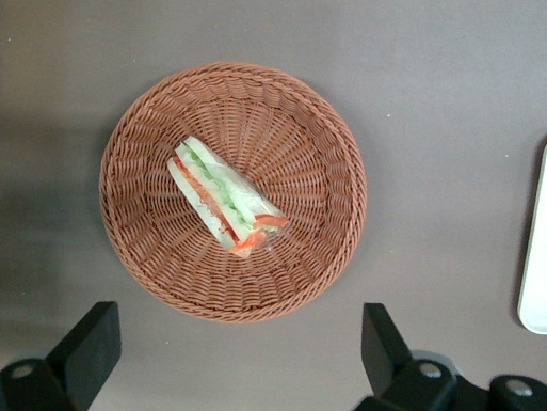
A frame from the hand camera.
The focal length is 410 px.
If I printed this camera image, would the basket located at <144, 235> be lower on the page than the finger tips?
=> no
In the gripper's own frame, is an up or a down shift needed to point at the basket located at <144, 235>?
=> down
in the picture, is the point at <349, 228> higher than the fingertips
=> yes
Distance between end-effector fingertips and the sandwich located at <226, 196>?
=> 26.6 cm
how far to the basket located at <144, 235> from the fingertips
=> 36.1 cm
